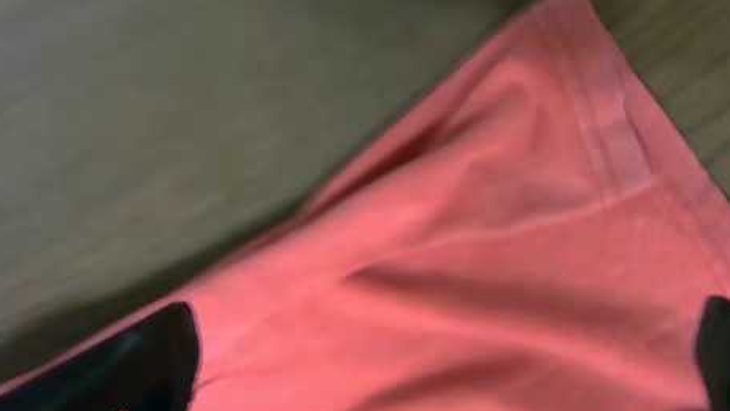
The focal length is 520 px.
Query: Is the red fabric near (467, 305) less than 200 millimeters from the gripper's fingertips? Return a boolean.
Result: true
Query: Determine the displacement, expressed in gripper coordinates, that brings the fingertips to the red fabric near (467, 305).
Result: right 9 millimeters, then down 64 millimeters, then forward 84 millimeters
